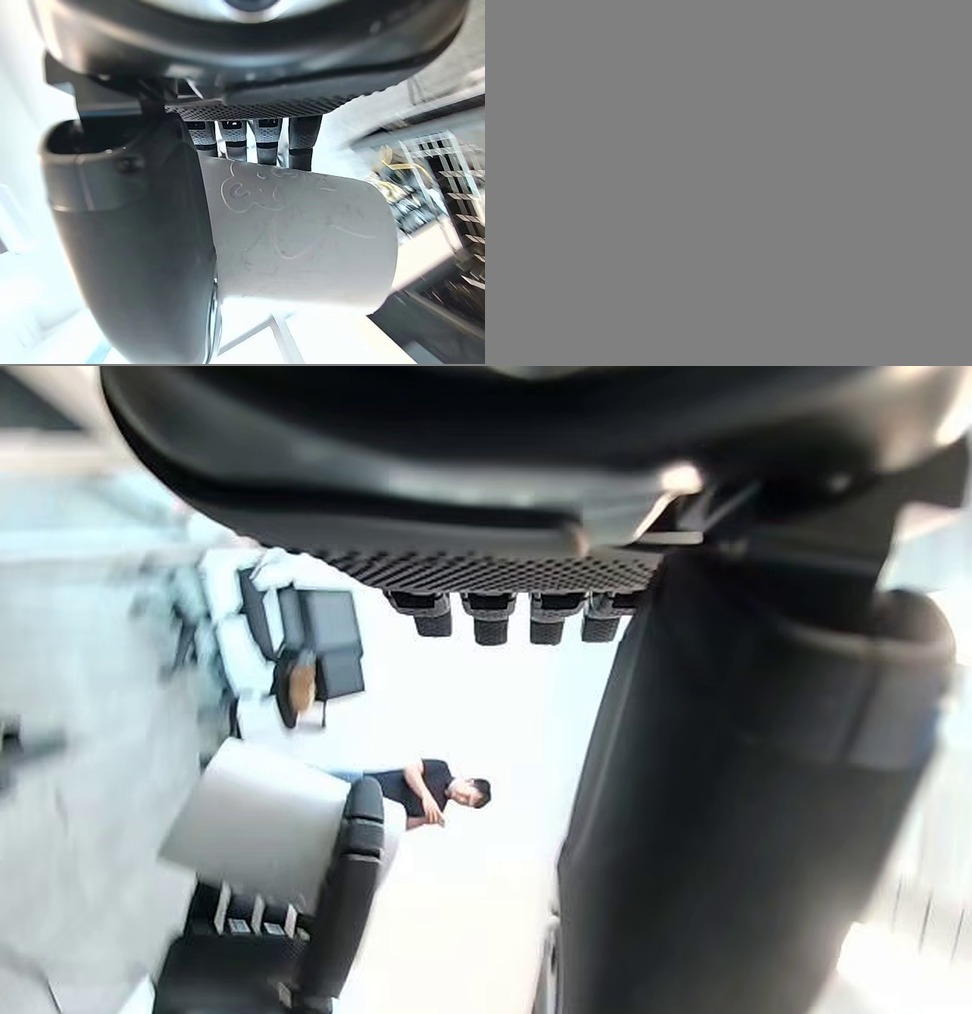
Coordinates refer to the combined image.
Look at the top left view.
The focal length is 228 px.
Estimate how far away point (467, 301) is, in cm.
39.4
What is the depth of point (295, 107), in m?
0.078
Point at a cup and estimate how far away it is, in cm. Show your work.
Pixel: (304, 227)
Endpoints: (284, 308), (305, 172)
Apparent span = √((305 − 284)² + (308 − 172)²) = 138 px
True span ≈ 5.4 cm
Depth = focal length × true span ÷ apparent span = 228 × 5.4 ÷ 138 = 8.9 cm
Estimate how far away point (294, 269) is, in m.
0.084
